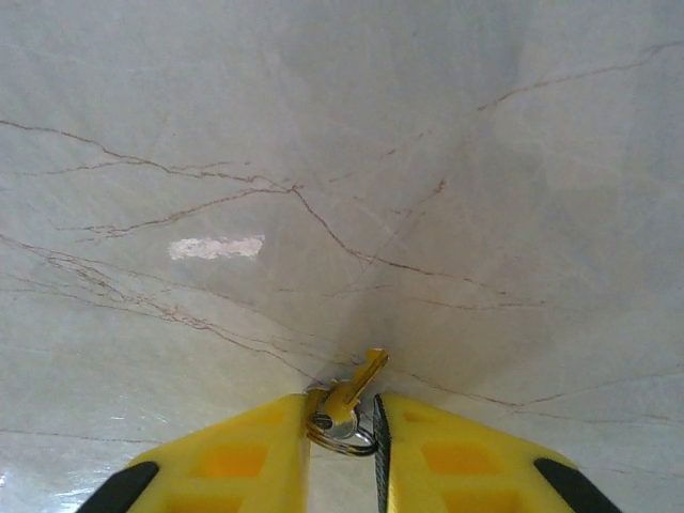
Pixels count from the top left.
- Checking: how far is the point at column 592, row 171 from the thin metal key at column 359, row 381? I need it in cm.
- Straight line: 5.7 centimetres.
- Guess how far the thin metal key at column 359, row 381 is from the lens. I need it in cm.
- It's 8.8 centimetres away.
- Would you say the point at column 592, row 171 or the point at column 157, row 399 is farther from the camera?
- The point at column 157, row 399 is the more distant one.
